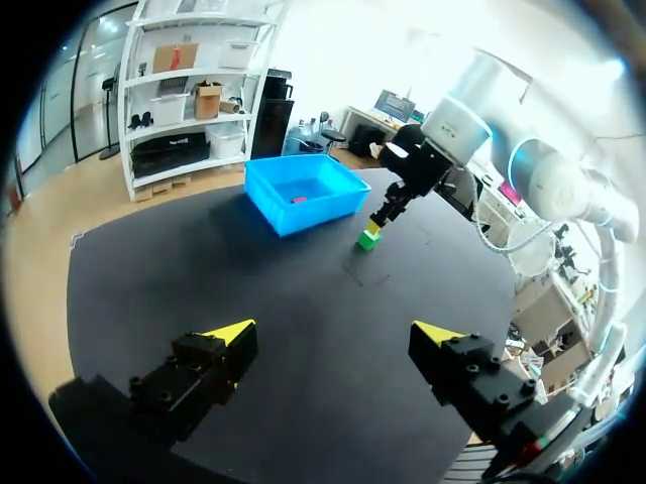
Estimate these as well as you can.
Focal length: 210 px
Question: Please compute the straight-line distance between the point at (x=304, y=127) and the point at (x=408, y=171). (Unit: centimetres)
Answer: about 213.2 centimetres

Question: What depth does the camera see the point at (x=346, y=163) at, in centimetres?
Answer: about 254.8 centimetres

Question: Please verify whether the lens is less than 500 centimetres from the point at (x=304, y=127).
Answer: yes

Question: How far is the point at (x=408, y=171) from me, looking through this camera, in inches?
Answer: about 12.3 inches

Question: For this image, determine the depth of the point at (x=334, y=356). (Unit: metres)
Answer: about 0.250 metres

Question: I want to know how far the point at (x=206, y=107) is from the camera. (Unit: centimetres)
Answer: about 106.8 centimetres

